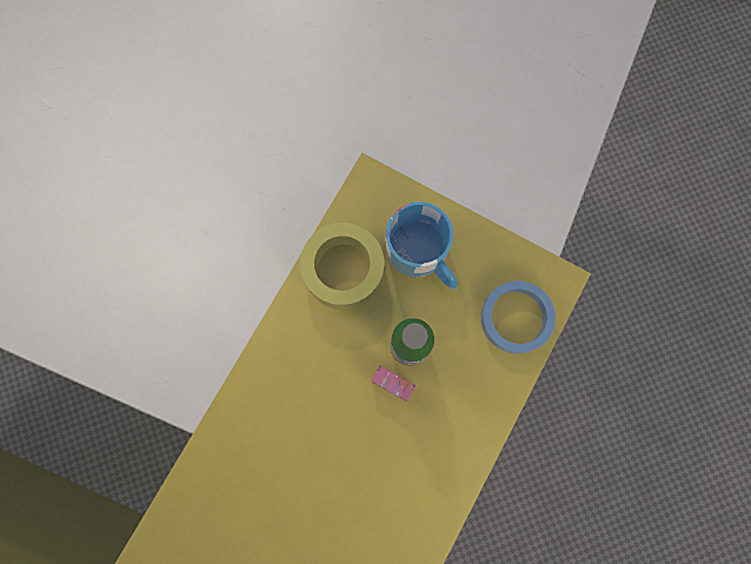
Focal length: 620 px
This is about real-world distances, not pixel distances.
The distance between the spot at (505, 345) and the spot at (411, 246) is 192 millimeters.
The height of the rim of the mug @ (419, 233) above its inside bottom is 73 millimeters.
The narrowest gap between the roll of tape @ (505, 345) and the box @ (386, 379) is 122 millimeters.
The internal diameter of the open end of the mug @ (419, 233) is 80 millimeters.
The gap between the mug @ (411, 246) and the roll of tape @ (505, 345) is 47 millimeters.
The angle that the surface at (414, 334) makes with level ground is 0°.
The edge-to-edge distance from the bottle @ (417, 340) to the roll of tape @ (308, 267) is 59 millimeters.
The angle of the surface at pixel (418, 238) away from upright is 90°.
